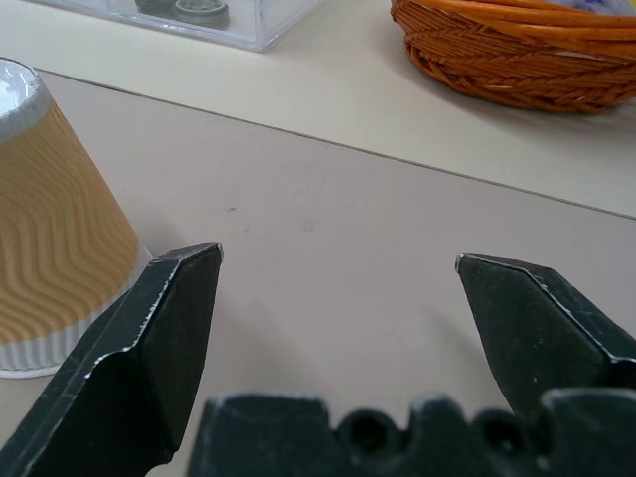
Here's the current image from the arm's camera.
### Can you estimate how far the spot at pixel (x=258, y=116) is from the spot at pixel (x=429, y=107) in mm?
Approximately 118 mm

### Please tell me the depth of the spot at pixel (x=613, y=26) as seen from the camera. In mm, please.
Approximately 193 mm

### Please estimate how far the spot at pixel (x=513, y=16) lies from the spot at pixel (x=130, y=258). In mm, please.
Approximately 216 mm

### What's the distance to the spot at pixel (x=372, y=207) from the camera position in mm?
Approximately 191 mm

### Could you estimate how far the spot at pixel (x=521, y=59) is from the camera in mm?
Approximately 226 mm

### If you stretched a string from the spot at pixel (x=521, y=59) straight to the spot at pixel (x=613, y=26), how long would it be in mm?
Approximately 43 mm

### What's the camera depth reading for the spot at pixel (x=130, y=258) in mm?
Approximately 133 mm

